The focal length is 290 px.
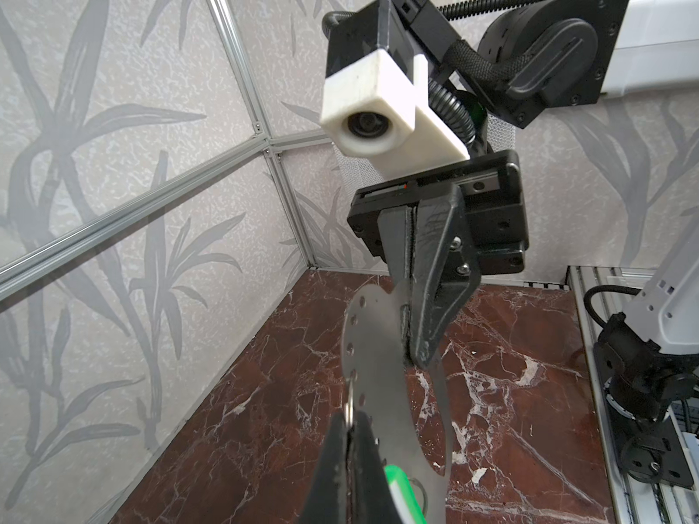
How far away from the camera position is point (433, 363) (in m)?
0.167

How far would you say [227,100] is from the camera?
2.364ft

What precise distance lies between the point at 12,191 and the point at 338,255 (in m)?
0.710

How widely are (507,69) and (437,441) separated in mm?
476

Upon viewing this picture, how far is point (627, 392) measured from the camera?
0.407m

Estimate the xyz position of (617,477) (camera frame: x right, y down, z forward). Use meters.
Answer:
(0.349, 0.262, 0.381)

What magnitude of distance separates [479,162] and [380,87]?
0.080 metres

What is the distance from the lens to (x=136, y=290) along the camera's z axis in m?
0.566

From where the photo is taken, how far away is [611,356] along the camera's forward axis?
15.37 inches

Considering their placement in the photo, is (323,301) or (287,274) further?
(287,274)

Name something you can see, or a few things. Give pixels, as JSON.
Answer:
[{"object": "green tag", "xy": [401, 489]}]

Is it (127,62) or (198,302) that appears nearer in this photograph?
(127,62)

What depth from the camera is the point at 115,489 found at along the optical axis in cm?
54.3

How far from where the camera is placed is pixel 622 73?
19.1cm

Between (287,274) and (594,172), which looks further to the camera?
(287,274)

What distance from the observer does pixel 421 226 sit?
155 millimetres

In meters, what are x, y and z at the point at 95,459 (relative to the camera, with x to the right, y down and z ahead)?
(-0.445, 0.323, 0.517)

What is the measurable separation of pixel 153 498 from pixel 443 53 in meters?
0.724
